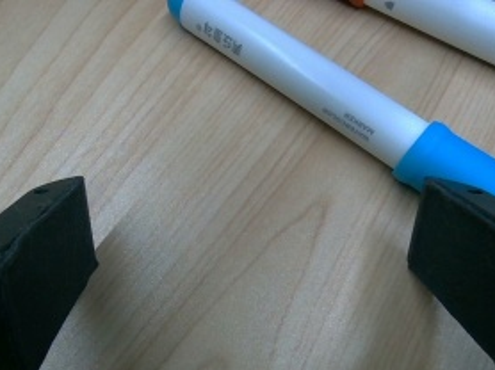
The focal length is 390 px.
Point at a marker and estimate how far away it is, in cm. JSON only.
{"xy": [415, 146], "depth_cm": 9.7}
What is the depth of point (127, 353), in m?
0.091
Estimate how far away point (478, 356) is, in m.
0.091
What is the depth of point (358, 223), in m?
0.104
